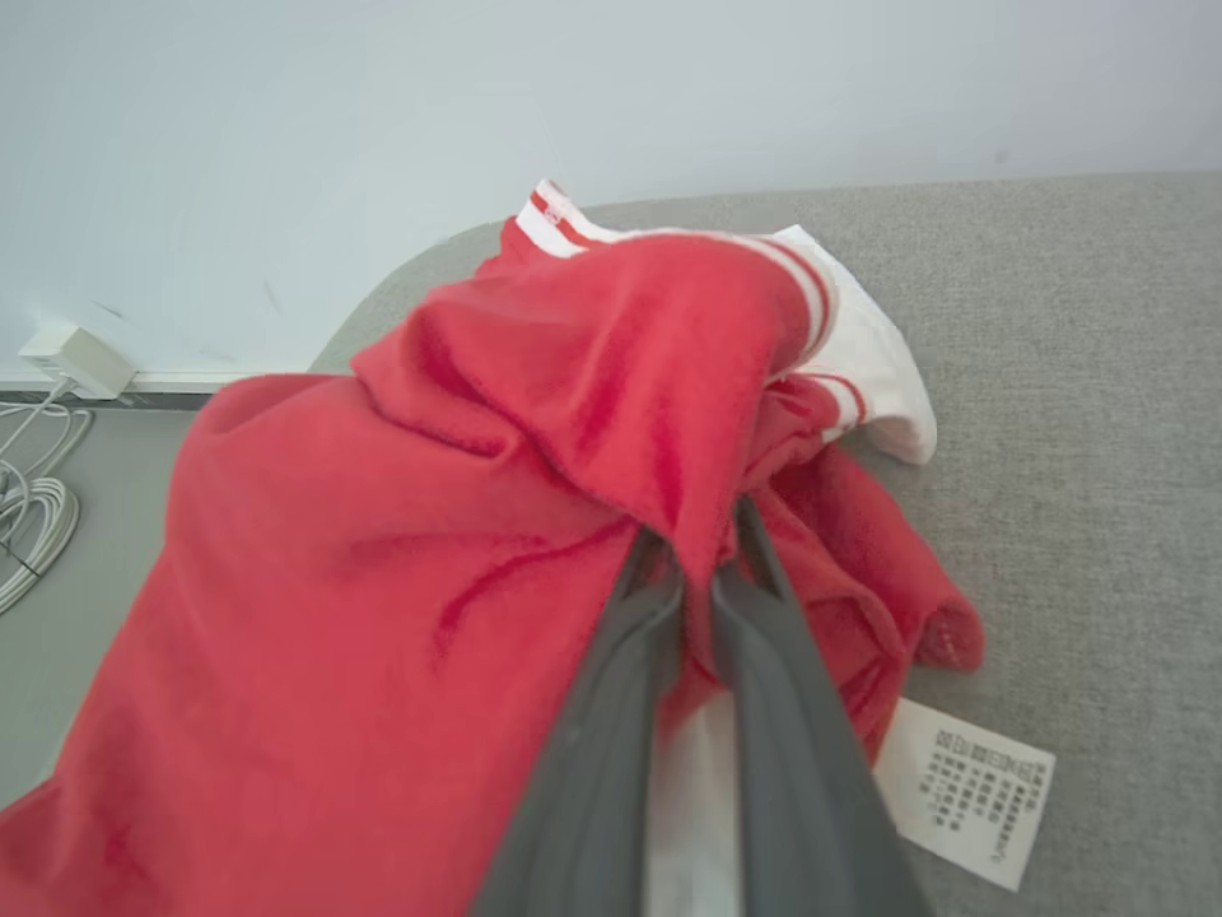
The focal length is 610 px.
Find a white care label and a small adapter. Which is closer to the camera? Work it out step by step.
White care label: at (971, 791), depth ≈ 11.3 cm
Small adapter: at (75, 361), depth ≈ 68.6 cm
Compare the depths: 11.3 < 68.6
Answer: white care label
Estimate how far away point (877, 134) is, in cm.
32.9
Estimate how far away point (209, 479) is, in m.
0.13
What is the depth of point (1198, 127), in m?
0.29
